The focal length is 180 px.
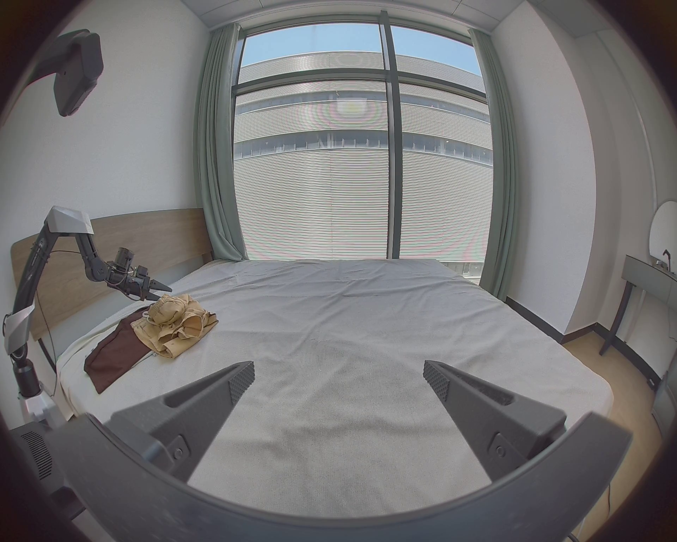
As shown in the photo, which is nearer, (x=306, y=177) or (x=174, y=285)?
(x=174, y=285)

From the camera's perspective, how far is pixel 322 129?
4.247ft

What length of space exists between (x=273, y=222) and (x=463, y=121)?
6.375ft

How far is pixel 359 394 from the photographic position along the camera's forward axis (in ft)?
1.129

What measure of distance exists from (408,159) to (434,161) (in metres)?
0.230

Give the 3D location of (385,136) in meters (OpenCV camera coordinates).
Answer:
(0.413, -1.153, 1.316)

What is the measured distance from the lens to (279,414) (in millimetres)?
299

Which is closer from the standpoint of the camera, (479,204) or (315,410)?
(315,410)

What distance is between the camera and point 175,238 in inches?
41.24

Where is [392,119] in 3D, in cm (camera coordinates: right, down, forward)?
(44.2, -121.6, 117.1)

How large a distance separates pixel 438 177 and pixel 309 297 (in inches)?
54.95

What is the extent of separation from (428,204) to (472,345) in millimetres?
1246

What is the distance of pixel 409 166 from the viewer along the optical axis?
4.223 ft

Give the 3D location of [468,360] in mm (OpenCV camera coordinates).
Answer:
(350, 239, 391)

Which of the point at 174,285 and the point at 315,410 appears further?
the point at 174,285

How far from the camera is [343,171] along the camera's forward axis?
55.32 inches

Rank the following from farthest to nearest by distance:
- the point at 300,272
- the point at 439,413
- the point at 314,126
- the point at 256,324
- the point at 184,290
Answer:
the point at 314,126
the point at 300,272
the point at 184,290
the point at 256,324
the point at 439,413

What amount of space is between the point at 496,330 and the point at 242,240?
68.68 inches

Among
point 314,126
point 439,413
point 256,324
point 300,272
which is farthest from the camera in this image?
point 314,126

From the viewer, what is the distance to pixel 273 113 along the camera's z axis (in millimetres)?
1236

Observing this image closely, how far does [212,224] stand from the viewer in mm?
1297

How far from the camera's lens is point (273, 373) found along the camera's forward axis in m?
0.406

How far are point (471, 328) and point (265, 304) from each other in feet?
2.624
